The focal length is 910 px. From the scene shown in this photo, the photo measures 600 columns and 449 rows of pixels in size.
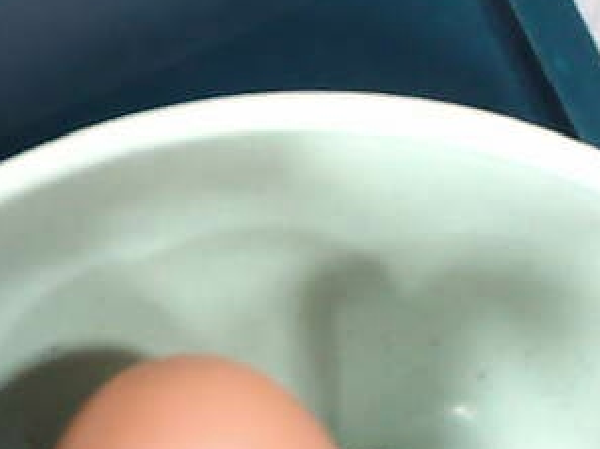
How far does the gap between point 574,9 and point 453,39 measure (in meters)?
0.02

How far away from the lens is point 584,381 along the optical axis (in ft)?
0.40

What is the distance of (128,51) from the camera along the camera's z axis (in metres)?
0.14

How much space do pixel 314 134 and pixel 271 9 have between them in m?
0.06

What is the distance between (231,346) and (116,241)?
0.095 ft

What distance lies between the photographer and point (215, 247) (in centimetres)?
12.2

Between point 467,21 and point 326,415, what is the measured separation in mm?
66

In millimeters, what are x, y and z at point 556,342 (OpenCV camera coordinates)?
(33, 15, 121)

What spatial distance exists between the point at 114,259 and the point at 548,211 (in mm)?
54

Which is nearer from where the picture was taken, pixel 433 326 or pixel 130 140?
pixel 130 140

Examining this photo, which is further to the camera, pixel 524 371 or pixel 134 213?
pixel 524 371

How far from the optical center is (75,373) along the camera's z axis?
0.414ft

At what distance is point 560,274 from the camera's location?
109mm

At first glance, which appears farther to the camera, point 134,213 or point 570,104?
point 570,104

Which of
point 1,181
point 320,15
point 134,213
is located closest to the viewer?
point 1,181

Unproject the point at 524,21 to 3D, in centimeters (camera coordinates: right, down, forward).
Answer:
(3.4, -3.1, 14.8)

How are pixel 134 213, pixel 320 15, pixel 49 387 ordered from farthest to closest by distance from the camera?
pixel 320 15 → pixel 49 387 → pixel 134 213

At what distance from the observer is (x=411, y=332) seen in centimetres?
13.1

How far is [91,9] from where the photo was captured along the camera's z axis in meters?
0.14

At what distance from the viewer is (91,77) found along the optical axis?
5.40 inches

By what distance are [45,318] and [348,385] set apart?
4.5cm

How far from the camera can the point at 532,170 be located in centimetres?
9.0

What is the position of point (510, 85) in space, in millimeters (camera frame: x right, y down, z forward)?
(33, -22, 150)
